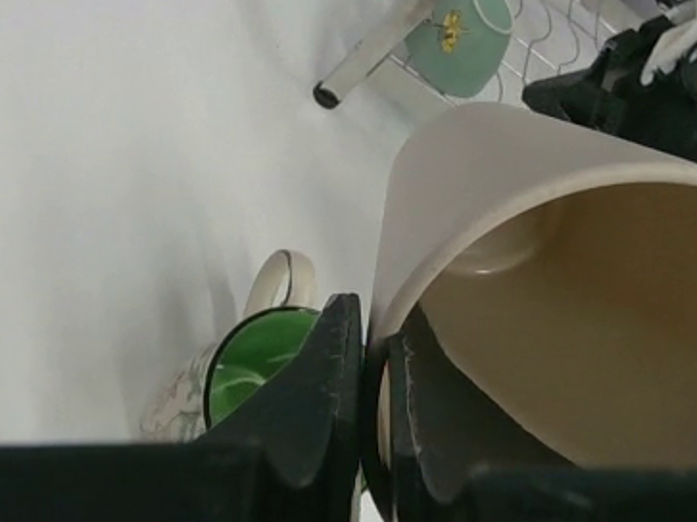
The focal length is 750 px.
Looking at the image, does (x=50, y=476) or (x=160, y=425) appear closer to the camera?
(x=50, y=476)

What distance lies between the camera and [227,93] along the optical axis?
0.546 meters

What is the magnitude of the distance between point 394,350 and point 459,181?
4.1 centimetres

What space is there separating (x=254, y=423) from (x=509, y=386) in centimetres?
11.8

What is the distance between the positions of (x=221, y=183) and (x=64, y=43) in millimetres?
138

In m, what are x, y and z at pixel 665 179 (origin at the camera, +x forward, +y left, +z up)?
(0.108, -0.047, 0.012)

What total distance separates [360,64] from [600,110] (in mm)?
192

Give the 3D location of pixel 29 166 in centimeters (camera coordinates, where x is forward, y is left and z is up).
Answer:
(45.2, 19.1, 5.7)

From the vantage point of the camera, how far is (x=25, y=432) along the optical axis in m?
0.403

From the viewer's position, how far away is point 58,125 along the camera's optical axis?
470 mm

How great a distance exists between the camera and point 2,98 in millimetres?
457

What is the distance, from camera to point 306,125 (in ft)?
1.883

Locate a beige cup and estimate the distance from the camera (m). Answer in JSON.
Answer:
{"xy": [630, 313], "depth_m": 0.186}

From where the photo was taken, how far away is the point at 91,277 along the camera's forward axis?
44.8 centimetres

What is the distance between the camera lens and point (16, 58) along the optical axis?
0.470m

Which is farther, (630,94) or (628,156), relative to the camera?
(630,94)

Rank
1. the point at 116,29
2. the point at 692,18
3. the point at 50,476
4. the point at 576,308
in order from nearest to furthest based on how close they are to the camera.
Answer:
the point at 50,476 → the point at 576,308 → the point at 692,18 → the point at 116,29

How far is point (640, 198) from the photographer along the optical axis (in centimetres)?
17.9
